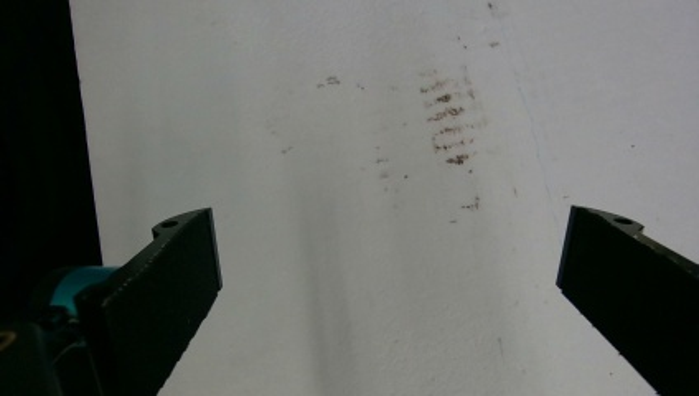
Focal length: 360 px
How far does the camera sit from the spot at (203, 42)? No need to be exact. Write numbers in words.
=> twenty-five centimetres
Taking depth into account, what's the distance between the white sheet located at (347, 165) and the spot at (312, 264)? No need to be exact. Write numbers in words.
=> seven centimetres
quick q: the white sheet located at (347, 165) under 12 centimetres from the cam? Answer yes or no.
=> no
